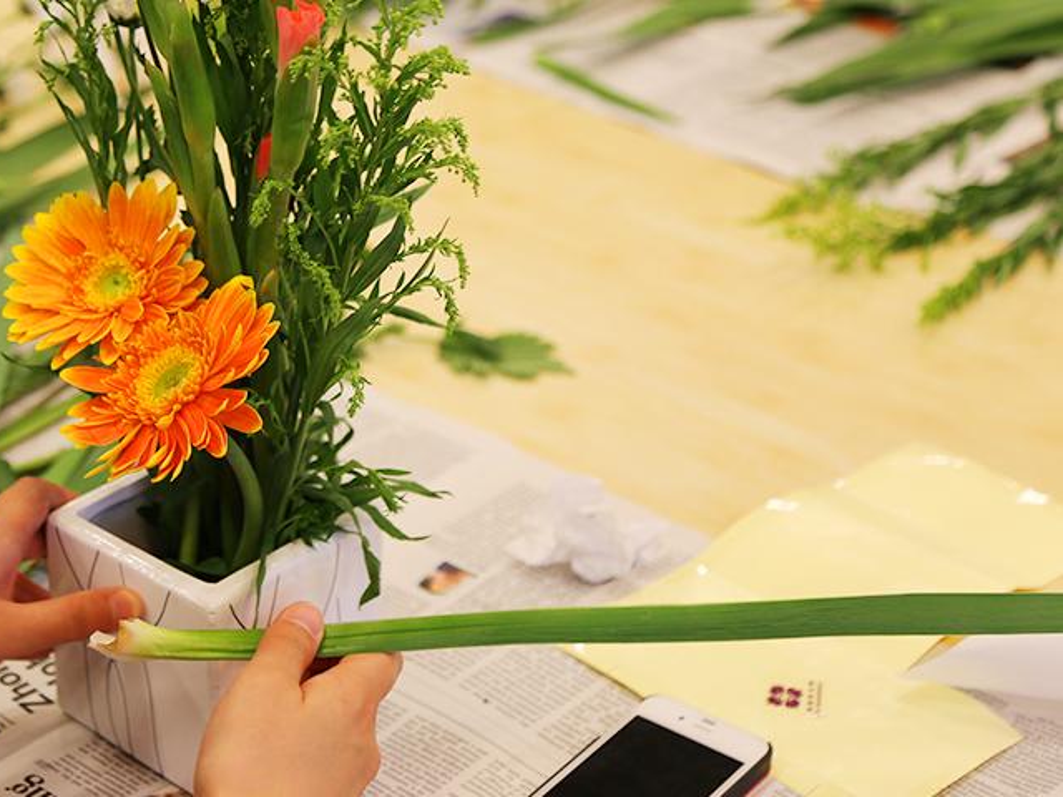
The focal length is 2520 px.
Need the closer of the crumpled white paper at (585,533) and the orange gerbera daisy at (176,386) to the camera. the orange gerbera daisy
